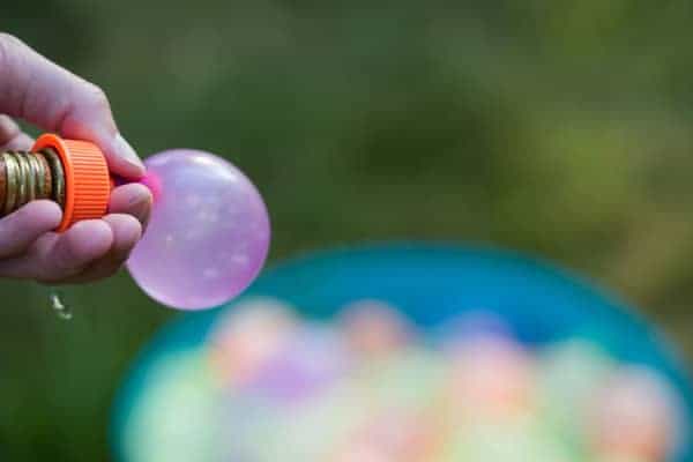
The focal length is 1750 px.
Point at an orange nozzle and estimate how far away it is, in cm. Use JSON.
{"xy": [80, 178], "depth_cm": 63.1}
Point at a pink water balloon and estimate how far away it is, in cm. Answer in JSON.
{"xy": [199, 231], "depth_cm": 69.6}
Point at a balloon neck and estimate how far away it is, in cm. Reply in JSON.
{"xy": [143, 180], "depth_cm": 68.2}
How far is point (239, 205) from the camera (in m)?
0.702
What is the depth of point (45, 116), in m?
0.717
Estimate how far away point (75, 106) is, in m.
0.702
